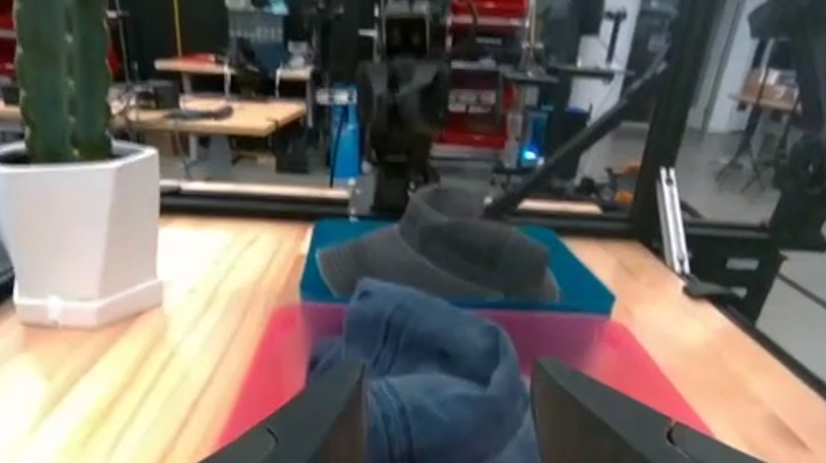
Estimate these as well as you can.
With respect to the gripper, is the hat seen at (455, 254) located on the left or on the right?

right

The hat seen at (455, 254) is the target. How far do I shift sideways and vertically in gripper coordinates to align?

right: 2.9 cm, down: 5.7 cm

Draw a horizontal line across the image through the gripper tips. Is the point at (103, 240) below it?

no

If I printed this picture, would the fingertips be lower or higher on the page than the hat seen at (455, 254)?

lower

